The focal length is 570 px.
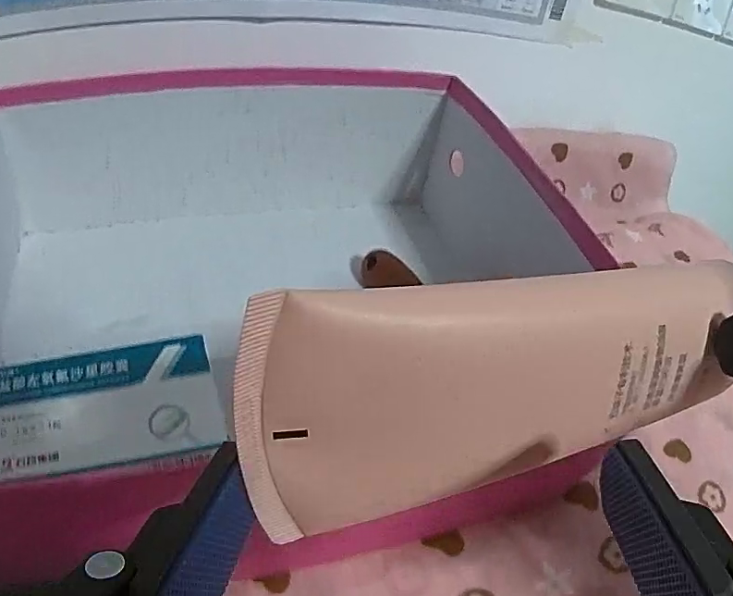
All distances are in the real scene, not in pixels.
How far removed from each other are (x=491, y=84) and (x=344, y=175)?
144mm

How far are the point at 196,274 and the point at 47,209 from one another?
114 millimetres

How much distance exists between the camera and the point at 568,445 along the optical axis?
0.13 meters

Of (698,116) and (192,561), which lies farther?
(698,116)

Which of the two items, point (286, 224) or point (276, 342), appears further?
point (286, 224)

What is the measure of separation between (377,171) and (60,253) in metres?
0.22

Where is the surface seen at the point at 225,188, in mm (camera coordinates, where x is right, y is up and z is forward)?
(-94, 71, 361)

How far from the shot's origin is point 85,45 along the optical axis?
0.30m

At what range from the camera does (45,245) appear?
12.93 inches

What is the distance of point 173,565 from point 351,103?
31.1cm

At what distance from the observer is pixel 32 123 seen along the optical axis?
0.919 ft

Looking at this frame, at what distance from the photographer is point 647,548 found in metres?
0.09

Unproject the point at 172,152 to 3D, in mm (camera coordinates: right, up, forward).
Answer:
(-121, 88, 328)

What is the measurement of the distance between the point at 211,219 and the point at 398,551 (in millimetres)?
242

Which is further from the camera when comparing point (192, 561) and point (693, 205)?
point (693, 205)

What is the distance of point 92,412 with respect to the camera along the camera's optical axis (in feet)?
0.78

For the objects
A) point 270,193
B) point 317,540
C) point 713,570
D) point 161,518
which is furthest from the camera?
point 270,193

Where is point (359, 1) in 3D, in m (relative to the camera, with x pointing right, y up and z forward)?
(-0.009, 0.195, 0.340)

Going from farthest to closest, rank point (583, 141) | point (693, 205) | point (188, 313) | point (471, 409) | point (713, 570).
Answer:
point (693, 205)
point (583, 141)
point (188, 313)
point (471, 409)
point (713, 570)

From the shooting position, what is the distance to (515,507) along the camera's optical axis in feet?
0.82

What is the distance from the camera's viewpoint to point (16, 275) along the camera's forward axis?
1.008ft

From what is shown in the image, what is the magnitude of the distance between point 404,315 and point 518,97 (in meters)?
0.39

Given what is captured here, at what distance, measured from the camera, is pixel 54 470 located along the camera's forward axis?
21.3cm
